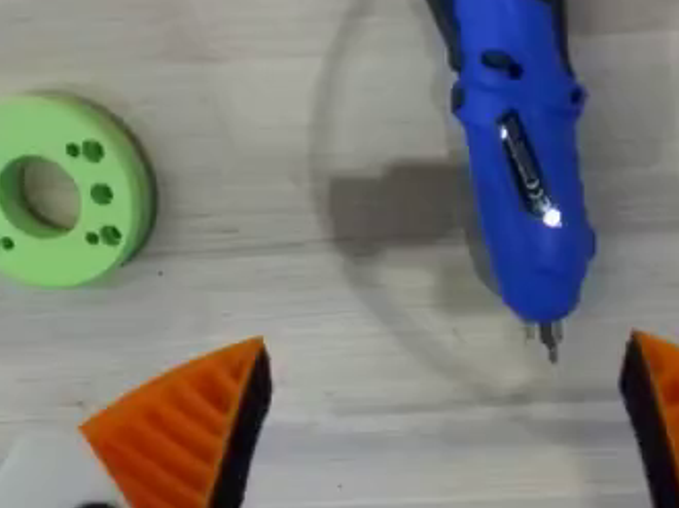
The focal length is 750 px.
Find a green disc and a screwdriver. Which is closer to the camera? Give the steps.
Green disc: at (23, 128), depth ≈ 33.1 cm
Screwdriver: at (494, 3), depth ≈ 29.5 cm
Compare the depths: 29.5 < 33.1
Answer: screwdriver
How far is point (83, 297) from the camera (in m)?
0.38
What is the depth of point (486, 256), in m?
0.37
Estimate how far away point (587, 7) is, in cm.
33.0
